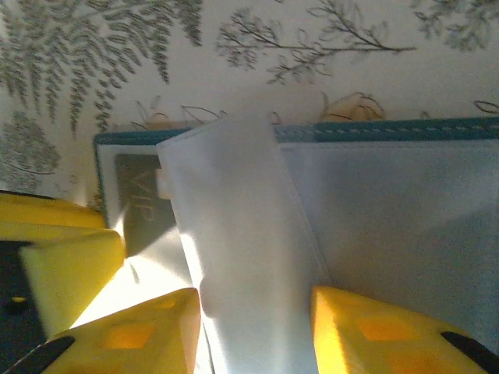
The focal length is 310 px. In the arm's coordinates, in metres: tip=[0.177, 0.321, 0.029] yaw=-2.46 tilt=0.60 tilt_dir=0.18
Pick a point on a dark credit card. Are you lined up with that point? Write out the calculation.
Dark credit card: pixel (144, 202)
Where the gripper would land if it went straight down: (267, 291)
Gap right in the picture: about -0.054 m
Gap up in the picture: about 0.025 m
Picture right, in the arm's axes = (cos(yaw), sin(yaw)) = (cos(-2.46), sin(-2.46)) = (-0.777, -0.630)
Picture up, in the arm's axes = (-sin(yaw), cos(yaw)) = (0.630, -0.777)
Move = gap right * picture right + gap up * picture up = -0.054 * (-0.777, -0.630) + 0.025 * (0.630, -0.777) = (0.058, 0.015) m
New position = tip + move = (0.177, 0.321) + (0.058, 0.015) = (0.235, 0.336) m
Distance to move = sqrt(0.058^2 + 0.015^2) = 0.060 m
Lined up (within 0.02 m)? 0.060 >= 0.02, so no
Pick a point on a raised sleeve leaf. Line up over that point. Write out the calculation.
Raised sleeve leaf: pixel (234, 226)
Where the gripper would land if it went straight down: (267, 291)
Gap right in the picture: about -0.011 m
Gap up in the picture: about 0.021 m
Picture right, in the arm's axes = (cos(yaw), sin(yaw)) = (cos(-2.46), sin(-2.46)) = (-0.777, -0.630)
Picture up, in the arm's axes = (-sin(yaw), cos(yaw)) = (0.630, -0.777)
Move = gap right * picture right + gap up * picture up = -0.011 * (-0.777, -0.630) + 0.021 * (0.630, -0.777) = (0.022, -0.009) m
New position = tip + move = (0.177, 0.321) + (0.022, -0.009) = (0.199, 0.312) m
Distance to move = sqrt(0.022^2 + (-0.009)^2) = 0.024 m
Already lined up (within 0.02 m)? 0.024 >= 0.02, so no
